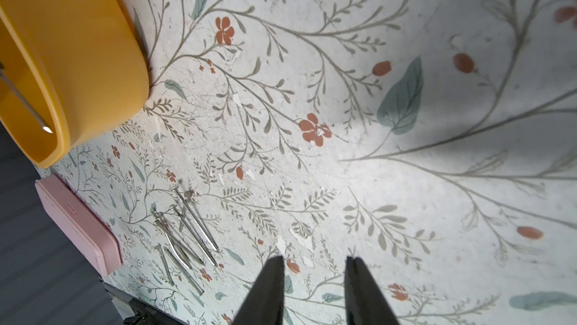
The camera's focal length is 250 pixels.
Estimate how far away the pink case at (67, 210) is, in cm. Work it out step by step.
Physical size ~ 20.3 cm
Endpoints: (40, 179), (118, 267)
Apparent size = sqrt((118 - 40)**2 + (267 - 179)**2) = 118 px
Depth = focal length * physical size / apparent size = 250 * 20.3 / 118 = 43.0 cm
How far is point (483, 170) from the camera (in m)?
0.105
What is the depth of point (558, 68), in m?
0.082
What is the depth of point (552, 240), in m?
0.101
